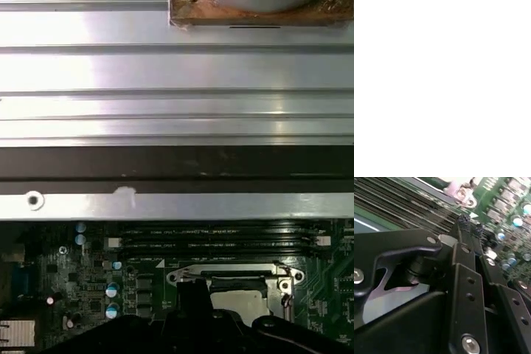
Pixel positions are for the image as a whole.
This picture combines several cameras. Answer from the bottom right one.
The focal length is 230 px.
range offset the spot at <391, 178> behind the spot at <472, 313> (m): 0.118
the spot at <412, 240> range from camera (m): 0.105
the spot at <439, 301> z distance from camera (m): 0.085
